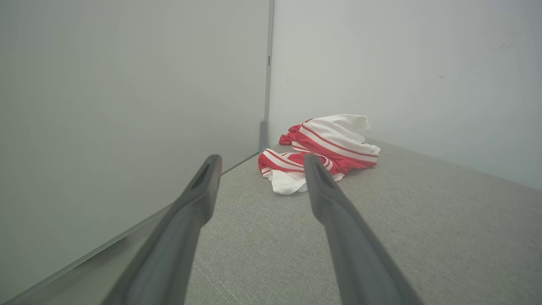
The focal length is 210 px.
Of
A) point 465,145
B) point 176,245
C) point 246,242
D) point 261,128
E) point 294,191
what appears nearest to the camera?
point 176,245

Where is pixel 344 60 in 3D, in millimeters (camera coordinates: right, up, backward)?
(260, 297, -709)

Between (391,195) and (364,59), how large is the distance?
51.4 cm

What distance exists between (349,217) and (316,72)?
0.796m

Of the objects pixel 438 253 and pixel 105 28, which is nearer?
pixel 438 253

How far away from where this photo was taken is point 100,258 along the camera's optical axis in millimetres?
595

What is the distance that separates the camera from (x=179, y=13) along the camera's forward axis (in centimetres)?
54.4

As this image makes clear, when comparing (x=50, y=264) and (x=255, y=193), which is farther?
(x=50, y=264)

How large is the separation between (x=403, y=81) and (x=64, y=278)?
112.2 cm

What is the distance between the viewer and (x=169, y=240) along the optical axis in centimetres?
6.3

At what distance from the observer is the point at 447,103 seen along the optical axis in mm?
565

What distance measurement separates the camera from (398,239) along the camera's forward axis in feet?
0.836

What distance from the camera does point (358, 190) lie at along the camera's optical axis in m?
0.338

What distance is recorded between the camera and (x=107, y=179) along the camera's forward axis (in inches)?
21.28

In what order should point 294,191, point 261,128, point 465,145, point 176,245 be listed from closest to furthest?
point 176,245 < point 294,191 < point 465,145 < point 261,128

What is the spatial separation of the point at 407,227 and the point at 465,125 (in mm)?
491

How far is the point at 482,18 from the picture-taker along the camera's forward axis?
465mm

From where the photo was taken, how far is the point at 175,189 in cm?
73.3

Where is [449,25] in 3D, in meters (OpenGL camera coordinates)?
(0.474, 0.317, -0.510)

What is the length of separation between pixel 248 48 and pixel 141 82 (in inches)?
16.06

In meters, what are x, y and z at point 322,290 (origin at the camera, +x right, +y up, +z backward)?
(0.057, -0.153, -0.214)

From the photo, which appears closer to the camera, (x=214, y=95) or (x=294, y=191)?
(x=294, y=191)

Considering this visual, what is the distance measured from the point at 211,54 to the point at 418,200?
0.664 m
